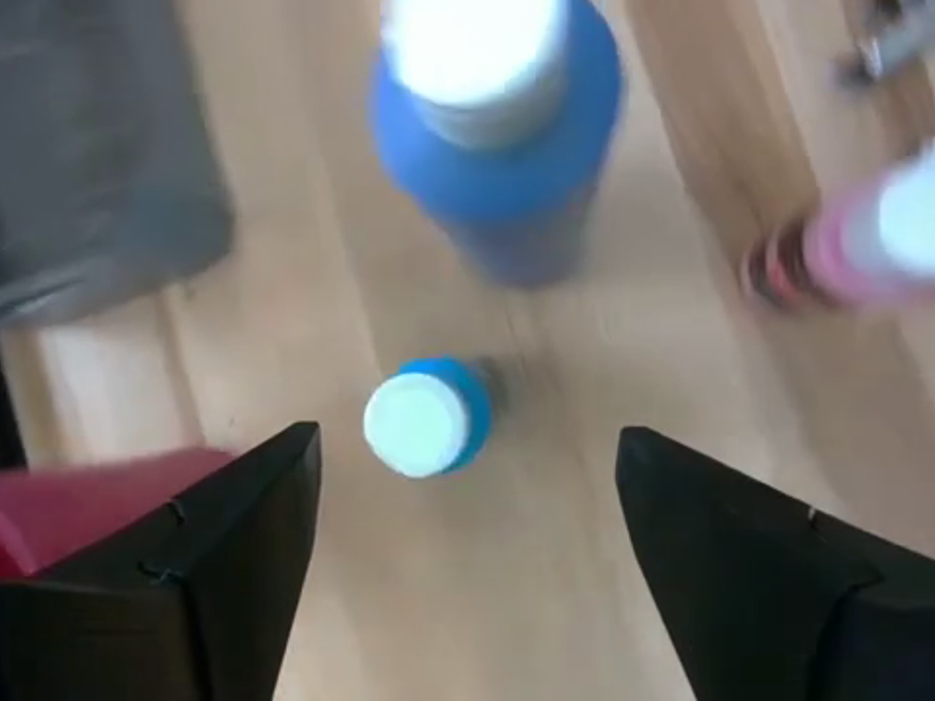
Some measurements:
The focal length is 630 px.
Suppose the small pink bottle seen at (914, 234) gets towed away from the blue bottle seen at (499, 69). Which side of the small pink bottle seen at (914, 234) is at the front, right or left?
Answer:
Right.
Suppose the blue bottle seen at (499, 69) stays put and the small pink bottle seen at (914, 234) is blown toward it. Would the small pink bottle seen at (914, 234) drift to the right in the photo?
Answer:
No.
